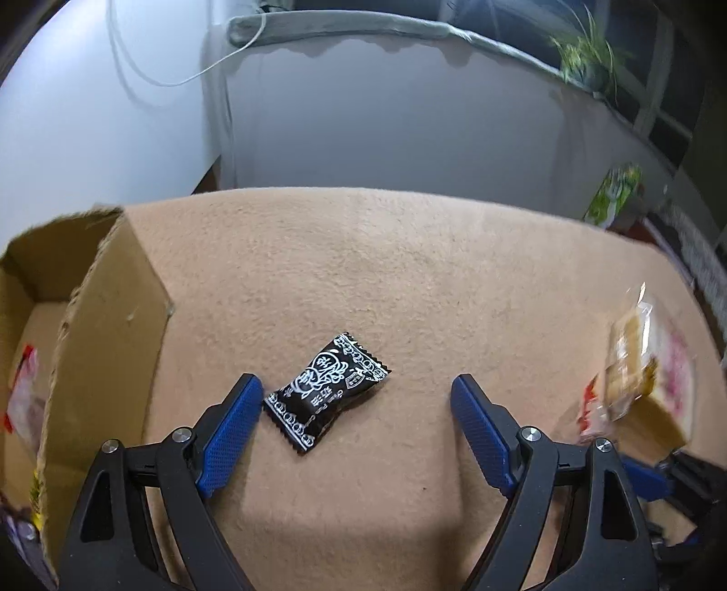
Q1. Range to pixel (525, 131), in cm? Round it.
A1. Roughly 51 centimetres from the viewpoint.

Q2. Pixel (176, 275) is how far from the camera, in cm? Round it.
A2. Its depth is about 14 centimetres.

Q3. how far between pixel (525, 131) and pixel (274, 303)
Answer in cm. Round it.
A3. Best guess: 73 centimetres.

Q4. Given pixel (302, 216) and pixel (274, 303), return the one farther from the camera.
A4. That's pixel (302, 216).

Q5. what is distance of pixel (171, 381) to the camera
Answer in cm. Round it.
A5. 10 centimetres.

Q6. Need the camera-distance difference: pixel (368, 262) minus pixel (134, 393). Answer in cm. Round it.
A6. That's about 7 centimetres.

